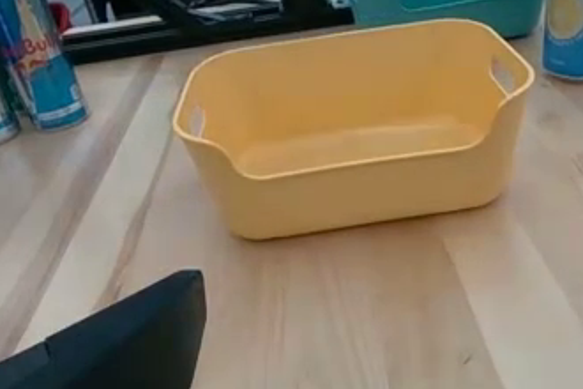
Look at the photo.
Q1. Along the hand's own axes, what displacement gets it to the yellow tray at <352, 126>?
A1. Left: 0.2 in, down: 2.1 in, forward: 13.0 in.

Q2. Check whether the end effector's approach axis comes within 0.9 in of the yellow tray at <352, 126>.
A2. Nope.

